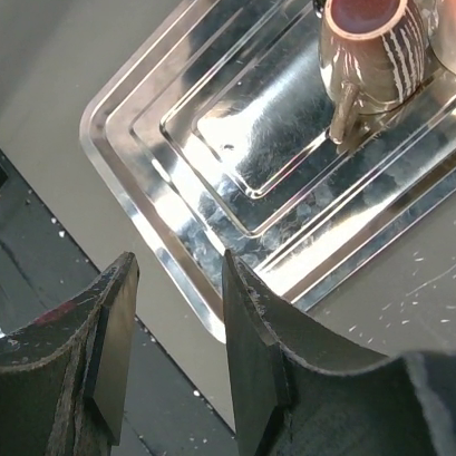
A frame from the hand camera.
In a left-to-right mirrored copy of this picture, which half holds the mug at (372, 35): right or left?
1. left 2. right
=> 1
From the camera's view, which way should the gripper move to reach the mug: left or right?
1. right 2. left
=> 1
